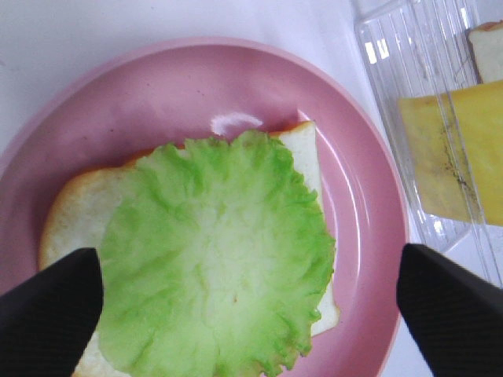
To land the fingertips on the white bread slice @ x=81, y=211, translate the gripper 6.1 cm to the left, 0.8 cm up and 2.7 cm forward.
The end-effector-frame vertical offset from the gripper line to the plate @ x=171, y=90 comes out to 4.5 cm up.
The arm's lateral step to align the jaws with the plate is 3.3 cm to the left.
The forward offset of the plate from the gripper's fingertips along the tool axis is 7.0 cm.
